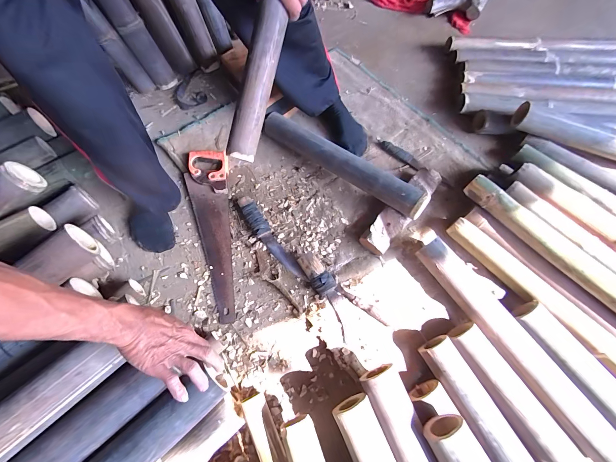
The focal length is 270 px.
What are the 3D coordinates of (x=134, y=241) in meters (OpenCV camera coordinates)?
(-0.472, 0.029, 0.737)

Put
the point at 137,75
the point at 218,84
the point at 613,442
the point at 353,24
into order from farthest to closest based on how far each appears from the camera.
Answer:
the point at 353,24 > the point at 218,84 > the point at 137,75 > the point at 613,442

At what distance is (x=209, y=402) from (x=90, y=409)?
0.609 ft

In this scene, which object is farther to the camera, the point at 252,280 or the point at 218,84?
the point at 218,84

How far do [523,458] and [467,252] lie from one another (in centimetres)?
41.4

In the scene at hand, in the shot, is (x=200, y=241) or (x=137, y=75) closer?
(x=200, y=241)

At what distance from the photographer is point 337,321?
65.5 cm

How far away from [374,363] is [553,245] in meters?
0.495

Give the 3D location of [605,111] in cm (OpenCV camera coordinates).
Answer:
(80.3, -32.4, 73.4)

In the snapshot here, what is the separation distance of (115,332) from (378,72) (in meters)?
1.128

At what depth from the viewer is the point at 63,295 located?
316 millimetres

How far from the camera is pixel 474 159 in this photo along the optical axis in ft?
2.790

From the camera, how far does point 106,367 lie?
0.439 meters

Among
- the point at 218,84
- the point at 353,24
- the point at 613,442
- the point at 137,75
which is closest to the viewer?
the point at 613,442

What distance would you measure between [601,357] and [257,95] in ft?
2.826

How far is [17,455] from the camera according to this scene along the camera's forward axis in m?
0.409

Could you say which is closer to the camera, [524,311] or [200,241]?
[524,311]

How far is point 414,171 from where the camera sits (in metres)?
0.823

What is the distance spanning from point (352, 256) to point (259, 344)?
1.052 feet

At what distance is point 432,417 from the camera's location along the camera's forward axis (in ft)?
1.672

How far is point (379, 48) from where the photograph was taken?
109.2 centimetres

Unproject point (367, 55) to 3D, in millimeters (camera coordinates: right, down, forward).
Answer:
(240, -709, 1095)

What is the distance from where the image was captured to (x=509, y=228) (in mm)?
660
